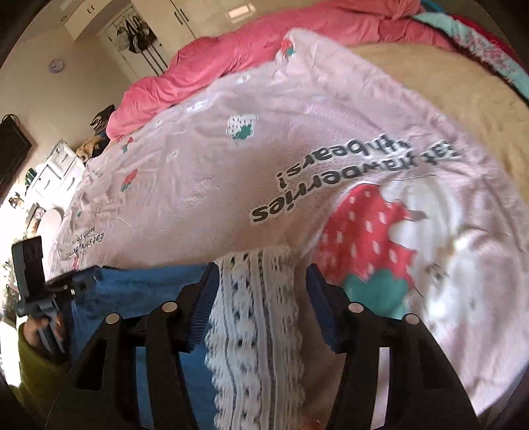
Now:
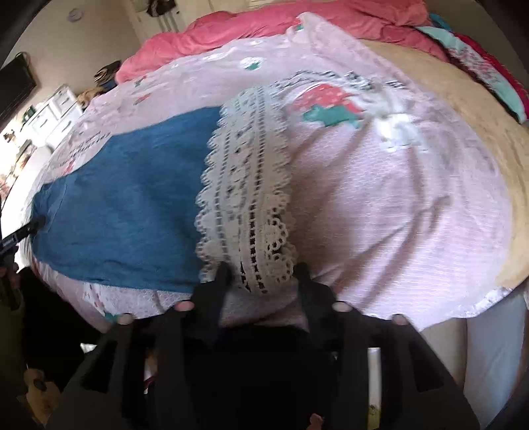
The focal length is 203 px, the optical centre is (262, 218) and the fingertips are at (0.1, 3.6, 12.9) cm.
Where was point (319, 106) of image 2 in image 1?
[356, 277]
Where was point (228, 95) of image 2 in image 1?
[218, 202]
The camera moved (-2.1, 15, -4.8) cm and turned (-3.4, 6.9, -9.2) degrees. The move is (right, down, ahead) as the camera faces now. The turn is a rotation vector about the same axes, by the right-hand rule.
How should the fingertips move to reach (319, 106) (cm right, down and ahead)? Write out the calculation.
Match in image 1: (356, 277)
Lens distortion: too large to triangulate
Depth ≈ 17.4 cm
Right of the camera ≈ 5.7 cm
Down from the camera ≈ -11.1 cm
From the fingertips = (right, down, depth) - fingertips = (5.7, -11.1, 17.4) - (0.1, 3.6, 12.9) = (5.6, -14.7, 4.5) cm
If I closed now, would that point be between the fingertips? no
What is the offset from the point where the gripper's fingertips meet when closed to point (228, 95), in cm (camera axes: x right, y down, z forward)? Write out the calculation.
Match in image 1: (218, 202)
Lens distortion: too large to triangulate
Depth ≈ 26.7 cm
Right of the camera ≈ -5.2 cm
Down from the camera ≈ -18.8 cm
From the fingertips = (right, down, depth) - fingertips = (-5.2, -18.8, 26.7) - (0.1, 3.6, 12.9) = (-5.3, -22.4, 13.8) cm
If I closed now, would that point be between the fingertips? no
